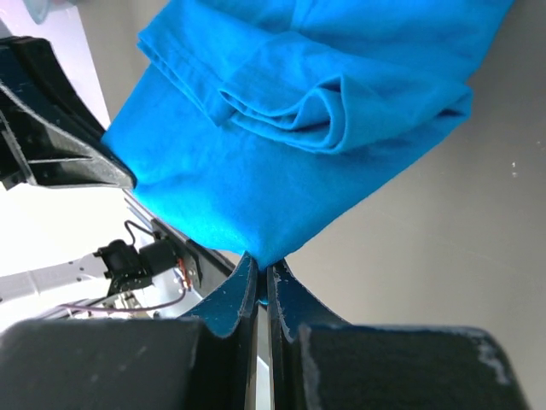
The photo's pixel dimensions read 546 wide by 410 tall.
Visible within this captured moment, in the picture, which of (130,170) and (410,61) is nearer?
(410,61)

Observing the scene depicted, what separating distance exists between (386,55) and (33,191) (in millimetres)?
836

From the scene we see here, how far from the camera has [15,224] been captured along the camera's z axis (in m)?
0.751

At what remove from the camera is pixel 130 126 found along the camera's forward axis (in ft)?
0.794

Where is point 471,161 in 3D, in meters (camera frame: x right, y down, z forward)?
(0.113, -0.026, 0.189)

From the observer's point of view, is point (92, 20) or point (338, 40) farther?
point (92, 20)

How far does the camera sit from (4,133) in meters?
0.237

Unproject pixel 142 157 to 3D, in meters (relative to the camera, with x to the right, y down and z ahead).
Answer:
(-0.092, -0.035, 0.235)

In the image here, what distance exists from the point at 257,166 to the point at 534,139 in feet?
0.452

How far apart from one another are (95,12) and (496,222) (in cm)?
66.6

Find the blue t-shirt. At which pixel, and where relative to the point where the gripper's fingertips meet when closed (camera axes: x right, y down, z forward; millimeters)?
[281, 128], offset (8, -60, 17)

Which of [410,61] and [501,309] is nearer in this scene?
[410,61]

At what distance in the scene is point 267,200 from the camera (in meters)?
0.152

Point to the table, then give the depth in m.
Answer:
(461, 238), 0.211 m

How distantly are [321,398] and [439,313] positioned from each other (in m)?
0.254

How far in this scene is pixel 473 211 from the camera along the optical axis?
199 mm

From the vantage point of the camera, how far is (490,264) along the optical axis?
202mm

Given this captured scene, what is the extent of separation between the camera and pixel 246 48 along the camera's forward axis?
0.202 m

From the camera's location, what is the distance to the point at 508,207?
0.602 feet
